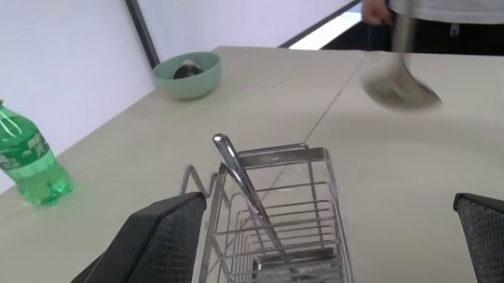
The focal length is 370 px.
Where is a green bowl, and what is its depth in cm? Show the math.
Position in the image: (192, 90)
Endpoints: (157, 83), (221, 70)
Apparent size = √((221 - 157)² + (83 - 70)²) = 65 px
Physical size ≈ 12.0 cm
Depth = focal length · physical size / apparent size = 370 · 12.0 / 65 = 68.3 cm
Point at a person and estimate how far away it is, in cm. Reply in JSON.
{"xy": [465, 1], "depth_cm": 83.8}
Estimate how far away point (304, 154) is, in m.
0.27
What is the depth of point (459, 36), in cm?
87.5
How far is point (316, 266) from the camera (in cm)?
33.8
